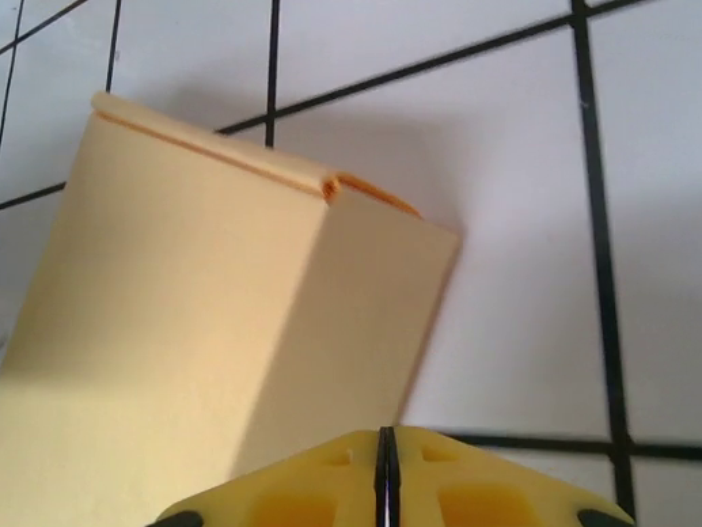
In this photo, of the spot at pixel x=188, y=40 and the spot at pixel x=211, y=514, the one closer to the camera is the spot at pixel x=211, y=514.
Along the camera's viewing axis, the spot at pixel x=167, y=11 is 22.8 cm out.
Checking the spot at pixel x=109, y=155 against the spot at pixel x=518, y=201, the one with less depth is the spot at pixel x=518, y=201.
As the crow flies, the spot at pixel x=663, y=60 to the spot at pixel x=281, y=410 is 11.2 cm.
